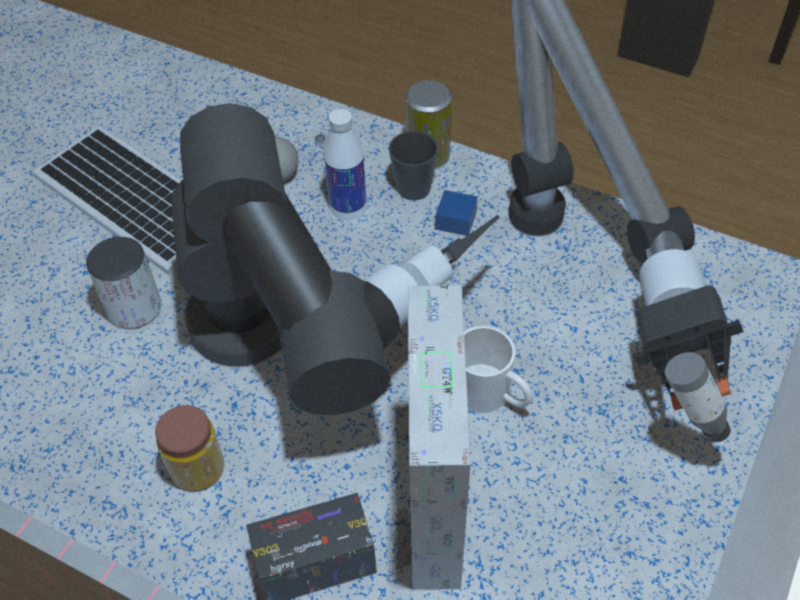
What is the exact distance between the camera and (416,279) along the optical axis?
1.145 metres

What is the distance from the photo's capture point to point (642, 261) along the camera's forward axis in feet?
4.270

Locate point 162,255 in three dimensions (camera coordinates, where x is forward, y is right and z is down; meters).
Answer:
(1.381, -0.331, -0.062)

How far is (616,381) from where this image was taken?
1.261m

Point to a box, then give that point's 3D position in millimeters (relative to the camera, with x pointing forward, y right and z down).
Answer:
(437, 436), at (884, 33, 122)

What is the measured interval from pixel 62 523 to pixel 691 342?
76.4 cm

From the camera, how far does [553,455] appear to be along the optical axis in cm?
119.9

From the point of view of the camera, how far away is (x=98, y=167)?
1.487 meters

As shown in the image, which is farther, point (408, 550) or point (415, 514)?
point (408, 550)

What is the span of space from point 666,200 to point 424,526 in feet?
5.100

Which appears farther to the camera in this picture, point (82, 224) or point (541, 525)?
point (82, 224)

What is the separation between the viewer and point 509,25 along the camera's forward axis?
273.2 cm

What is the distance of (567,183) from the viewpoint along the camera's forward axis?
135.3 cm

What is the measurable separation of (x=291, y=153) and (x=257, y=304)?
0.294 m

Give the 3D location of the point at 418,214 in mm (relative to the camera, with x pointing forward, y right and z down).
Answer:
(1440, 27, -124)

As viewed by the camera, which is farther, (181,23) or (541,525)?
(181,23)

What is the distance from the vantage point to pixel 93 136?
1.528 meters

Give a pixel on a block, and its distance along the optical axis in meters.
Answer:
(456,212), 1.397 meters

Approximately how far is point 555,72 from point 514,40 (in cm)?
140.5
